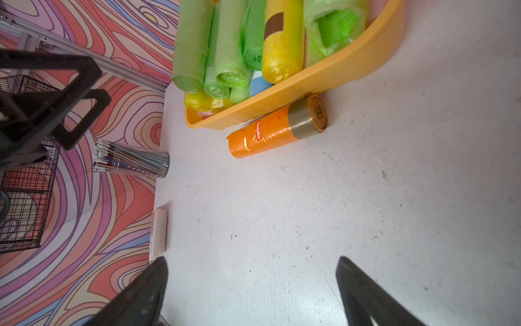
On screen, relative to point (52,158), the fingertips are lower.
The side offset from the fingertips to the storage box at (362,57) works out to 4 in to the right.
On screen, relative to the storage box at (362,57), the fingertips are lower.
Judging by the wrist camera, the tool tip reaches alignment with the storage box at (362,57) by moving up.
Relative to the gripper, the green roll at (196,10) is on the left.
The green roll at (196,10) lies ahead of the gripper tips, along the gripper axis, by 12 in.
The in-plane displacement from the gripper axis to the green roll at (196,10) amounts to 4 in to the left and 6 in up.
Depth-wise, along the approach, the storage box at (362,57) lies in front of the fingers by 5 in.
